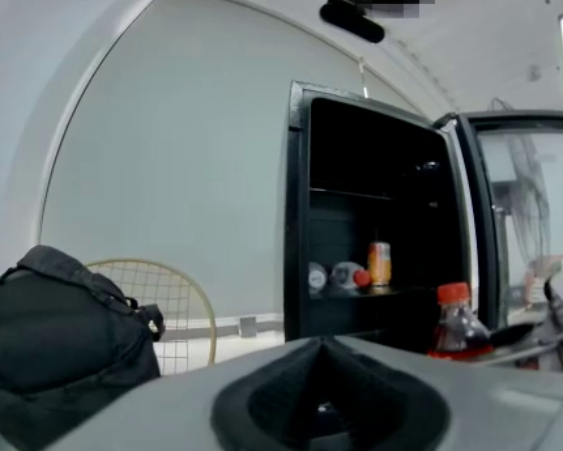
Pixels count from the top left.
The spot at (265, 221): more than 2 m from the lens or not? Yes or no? No
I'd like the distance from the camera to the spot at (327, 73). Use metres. 1.272 m
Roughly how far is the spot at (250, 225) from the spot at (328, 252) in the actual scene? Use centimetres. 44.7 cm
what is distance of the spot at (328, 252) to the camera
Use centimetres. 57.3 cm
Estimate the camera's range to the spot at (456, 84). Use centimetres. 158.7 cm
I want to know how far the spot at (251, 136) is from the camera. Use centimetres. 96.1 cm
